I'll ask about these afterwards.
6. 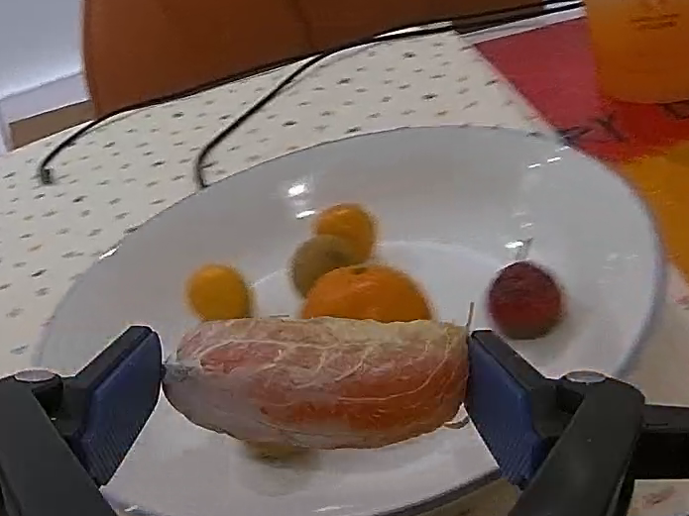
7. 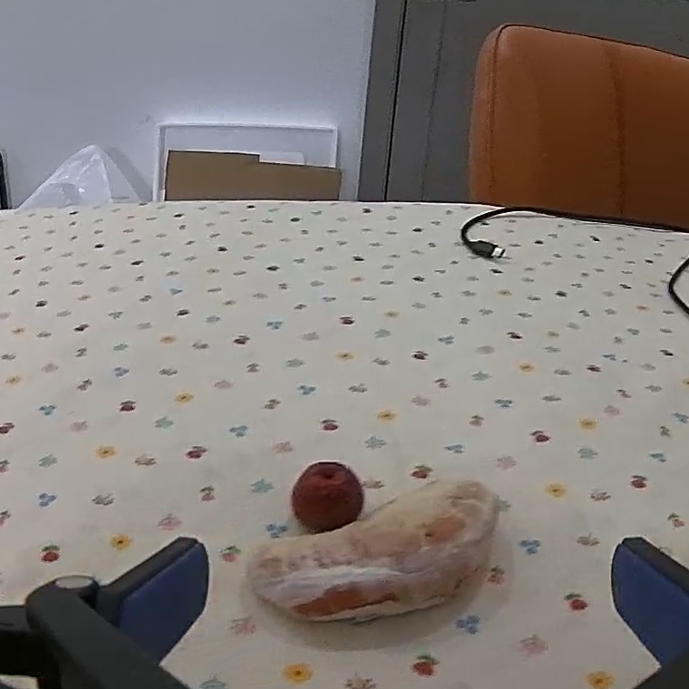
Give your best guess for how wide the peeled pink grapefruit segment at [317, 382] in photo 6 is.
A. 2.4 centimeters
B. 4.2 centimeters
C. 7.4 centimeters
A. 2.4 centimeters
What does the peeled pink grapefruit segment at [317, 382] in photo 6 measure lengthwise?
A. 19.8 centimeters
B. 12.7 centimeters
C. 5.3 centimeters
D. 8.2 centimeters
C. 5.3 centimeters
